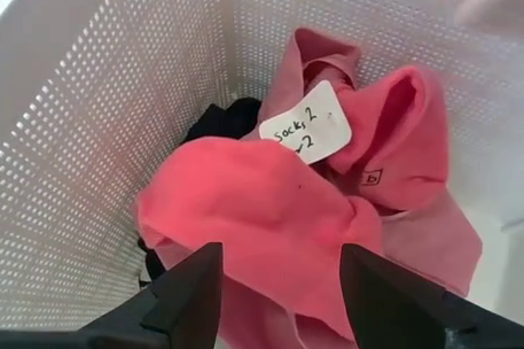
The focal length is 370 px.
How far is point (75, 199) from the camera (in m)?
0.175
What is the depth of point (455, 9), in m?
0.172
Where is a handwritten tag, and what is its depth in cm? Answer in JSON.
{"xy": [305, 123], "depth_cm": 20.1}
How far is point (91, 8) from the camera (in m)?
0.137
